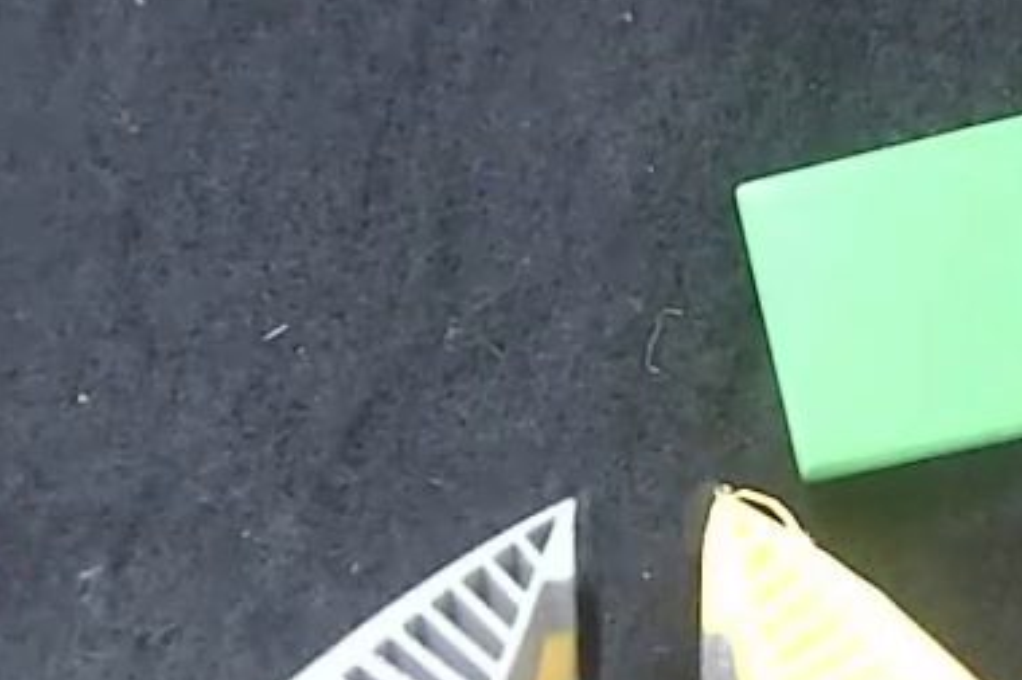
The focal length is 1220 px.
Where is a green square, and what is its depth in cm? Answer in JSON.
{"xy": [929, 294], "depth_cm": 13.5}
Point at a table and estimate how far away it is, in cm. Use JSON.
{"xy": [224, 98], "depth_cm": 16.2}
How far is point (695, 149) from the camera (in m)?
0.15
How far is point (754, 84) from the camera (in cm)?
15.2
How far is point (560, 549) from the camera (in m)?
0.12
